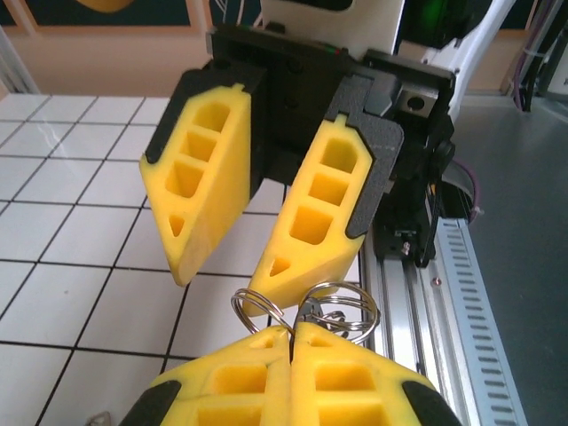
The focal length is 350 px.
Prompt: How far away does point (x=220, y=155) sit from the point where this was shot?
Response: Somewhere near 11.0 centimetres.

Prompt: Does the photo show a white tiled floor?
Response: Yes

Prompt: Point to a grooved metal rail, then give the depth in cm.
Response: (x=466, y=293), 39.1 centimetres

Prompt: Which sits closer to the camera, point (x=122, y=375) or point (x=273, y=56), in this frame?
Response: point (x=273, y=56)

